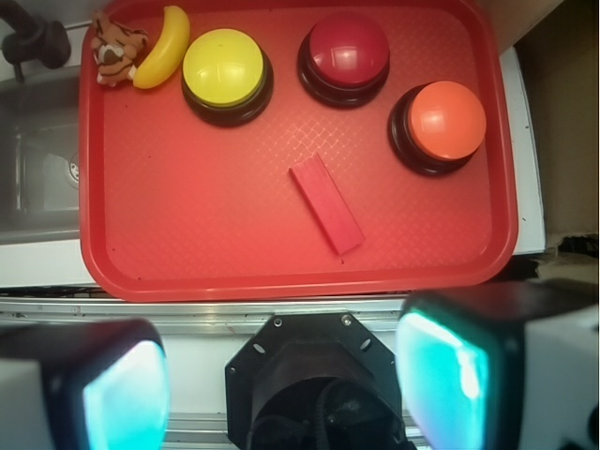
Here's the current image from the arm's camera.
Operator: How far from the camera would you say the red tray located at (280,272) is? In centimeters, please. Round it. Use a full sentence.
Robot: The distance between the lens and the red tray located at (280,272) is 29 centimeters.
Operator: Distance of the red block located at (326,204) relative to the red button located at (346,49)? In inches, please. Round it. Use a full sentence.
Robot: Taking depth into account, the red button located at (346,49) and the red block located at (326,204) are 5 inches apart.
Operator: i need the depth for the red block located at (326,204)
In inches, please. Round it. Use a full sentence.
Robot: Measured from the camera, the red block located at (326,204) is 11 inches away.
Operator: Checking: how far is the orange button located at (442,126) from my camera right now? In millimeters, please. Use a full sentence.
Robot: Seen from the camera, the orange button located at (442,126) lies at a depth of 258 millimeters.
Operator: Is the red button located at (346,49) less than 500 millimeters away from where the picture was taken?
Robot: yes
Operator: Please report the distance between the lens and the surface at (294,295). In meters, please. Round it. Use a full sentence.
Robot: The distance from the camera to the surface at (294,295) is 0.28 meters.
